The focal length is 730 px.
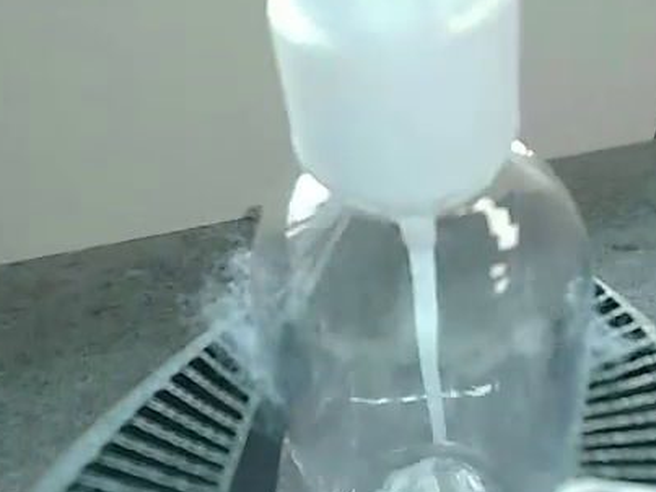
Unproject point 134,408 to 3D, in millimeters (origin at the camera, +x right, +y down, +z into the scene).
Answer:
(-26, 22, 101)

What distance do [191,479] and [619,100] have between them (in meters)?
0.610

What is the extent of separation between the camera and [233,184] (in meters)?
0.492

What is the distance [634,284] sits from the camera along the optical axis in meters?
0.464

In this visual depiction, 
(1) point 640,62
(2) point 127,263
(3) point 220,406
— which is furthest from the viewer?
(1) point 640,62

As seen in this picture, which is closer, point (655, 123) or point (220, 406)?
point (220, 406)

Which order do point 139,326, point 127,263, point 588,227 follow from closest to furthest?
point 139,326
point 127,263
point 588,227

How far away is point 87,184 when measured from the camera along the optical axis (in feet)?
1.465

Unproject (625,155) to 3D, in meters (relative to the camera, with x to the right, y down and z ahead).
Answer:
(0.260, -0.079, 0.634)

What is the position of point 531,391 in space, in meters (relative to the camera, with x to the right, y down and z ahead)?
(0.027, 0.019, 0.098)

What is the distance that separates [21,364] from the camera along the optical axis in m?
0.378

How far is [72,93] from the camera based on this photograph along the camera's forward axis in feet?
1.356

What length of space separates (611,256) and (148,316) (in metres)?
0.300

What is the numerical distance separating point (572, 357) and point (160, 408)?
0.182ft

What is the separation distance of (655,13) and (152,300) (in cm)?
45.7

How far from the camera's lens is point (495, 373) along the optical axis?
96mm

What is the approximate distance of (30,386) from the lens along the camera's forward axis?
1.196 feet

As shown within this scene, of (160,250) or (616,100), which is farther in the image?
(616,100)

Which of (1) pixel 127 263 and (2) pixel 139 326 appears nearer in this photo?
(2) pixel 139 326

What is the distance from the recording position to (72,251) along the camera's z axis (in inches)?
18.27

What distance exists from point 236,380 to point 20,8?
339mm

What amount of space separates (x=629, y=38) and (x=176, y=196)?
0.386 m

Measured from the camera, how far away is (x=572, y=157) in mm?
622
